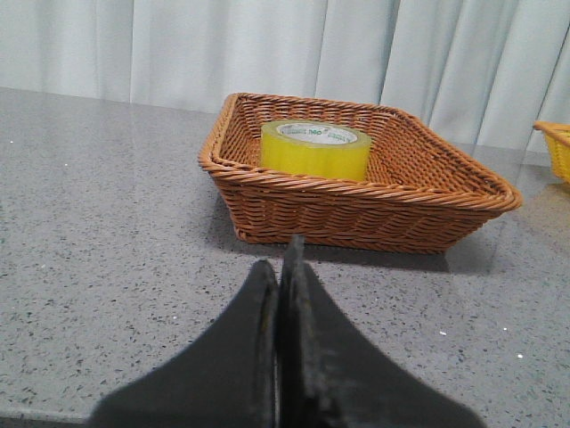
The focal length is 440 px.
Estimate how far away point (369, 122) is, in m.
0.608
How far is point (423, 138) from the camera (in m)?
0.494
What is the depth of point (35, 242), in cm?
30.9
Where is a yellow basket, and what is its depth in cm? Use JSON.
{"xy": [557, 133], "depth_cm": 58.4}
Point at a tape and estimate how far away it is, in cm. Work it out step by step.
Position in the image: (309, 147)
Edges: (261, 142), (368, 155)
Size in the image = √((368 - 261)² + (155 - 142)²) = 108 px
Physical size ≈ 10.3 cm
Depth = focal length · physical size / size in the image = 440 · 10.3 / 108 = 42.0 cm
